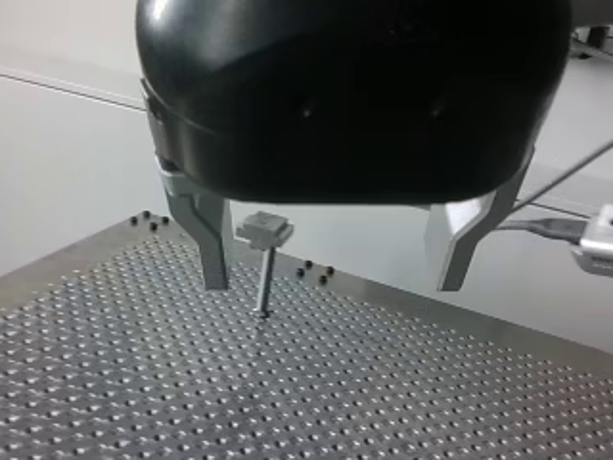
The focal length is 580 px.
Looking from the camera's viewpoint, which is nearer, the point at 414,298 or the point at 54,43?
the point at 414,298

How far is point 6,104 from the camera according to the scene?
1439 mm

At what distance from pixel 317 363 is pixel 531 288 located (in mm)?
722

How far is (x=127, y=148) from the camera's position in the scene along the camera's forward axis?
136.1 centimetres

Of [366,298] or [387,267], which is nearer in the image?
[366,298]

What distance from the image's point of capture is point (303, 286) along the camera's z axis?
26.90 inches

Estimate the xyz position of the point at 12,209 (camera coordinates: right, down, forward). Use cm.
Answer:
(-79.0, -5.4, 155.0)

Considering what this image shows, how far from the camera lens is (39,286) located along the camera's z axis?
0.584 m

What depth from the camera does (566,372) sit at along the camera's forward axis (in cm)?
60.4

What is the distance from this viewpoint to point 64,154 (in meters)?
1.431

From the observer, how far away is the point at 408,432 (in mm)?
479

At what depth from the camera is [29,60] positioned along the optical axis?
5.047 feet

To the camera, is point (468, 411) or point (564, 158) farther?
point (564, 158)

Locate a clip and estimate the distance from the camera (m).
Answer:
[265,230], 0.528 m

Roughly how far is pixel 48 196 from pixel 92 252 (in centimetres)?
92.1

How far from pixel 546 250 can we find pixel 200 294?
0.736m

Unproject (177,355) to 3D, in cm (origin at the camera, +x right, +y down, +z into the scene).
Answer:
(-11.6, 11.3, 51.7)

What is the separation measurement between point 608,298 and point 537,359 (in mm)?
567
